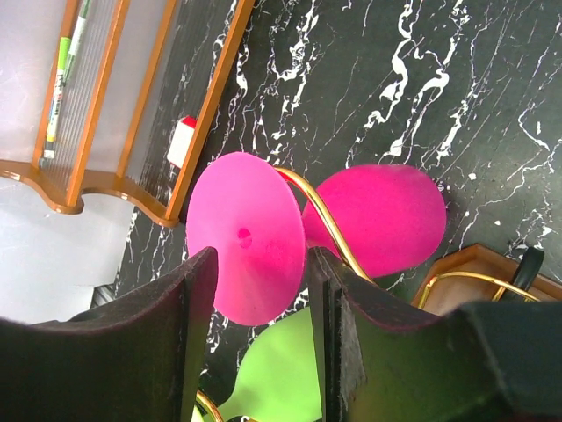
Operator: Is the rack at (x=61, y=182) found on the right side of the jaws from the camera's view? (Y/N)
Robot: N
